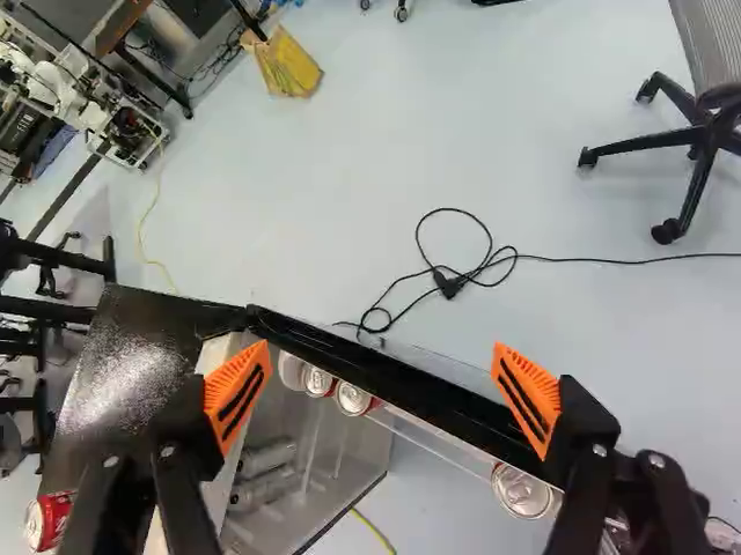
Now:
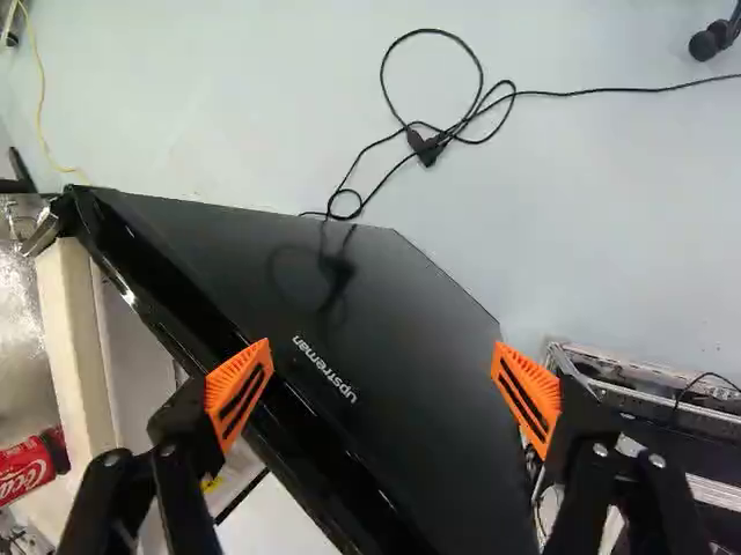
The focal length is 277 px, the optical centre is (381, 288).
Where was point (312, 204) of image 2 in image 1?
[347, 316]
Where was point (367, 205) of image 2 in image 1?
[396, 322]
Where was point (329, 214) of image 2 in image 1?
[361, 326]
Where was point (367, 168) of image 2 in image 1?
[398, 294]
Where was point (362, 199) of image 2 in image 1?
[392, 317]
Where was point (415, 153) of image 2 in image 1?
[438, 287]
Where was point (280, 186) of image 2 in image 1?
[324, 299]
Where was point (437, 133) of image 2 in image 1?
[456, 275]
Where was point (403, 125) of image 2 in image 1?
[430, 267]
